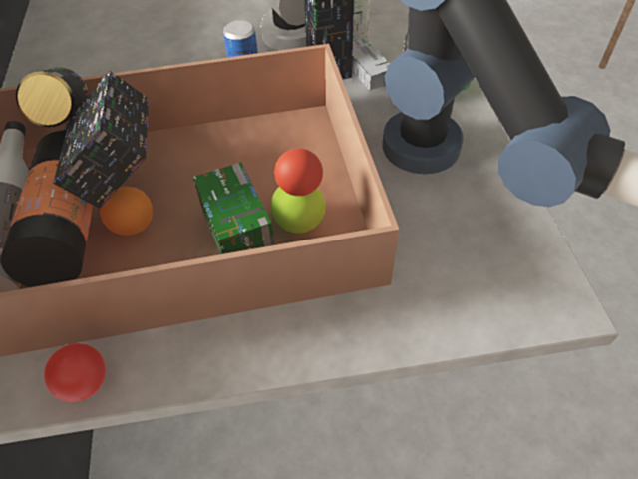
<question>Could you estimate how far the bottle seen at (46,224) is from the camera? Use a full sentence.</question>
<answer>Measured from the camera, the bottle seen at (46,224) is 644 mm away.</answer>
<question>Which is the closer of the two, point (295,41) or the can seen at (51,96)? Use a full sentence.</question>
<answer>Of point (295,41) and the can seen at (51,96), nearest the camera position is the can seen at (51,96).</answer>
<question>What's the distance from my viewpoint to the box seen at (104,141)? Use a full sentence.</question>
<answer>Looking through the camera, the box seen at (104,141) is about 662 mm away.</answer>
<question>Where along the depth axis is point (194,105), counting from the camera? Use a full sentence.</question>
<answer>In camera coordinates, point (194,105) has a depth of 930 mm.</answer>
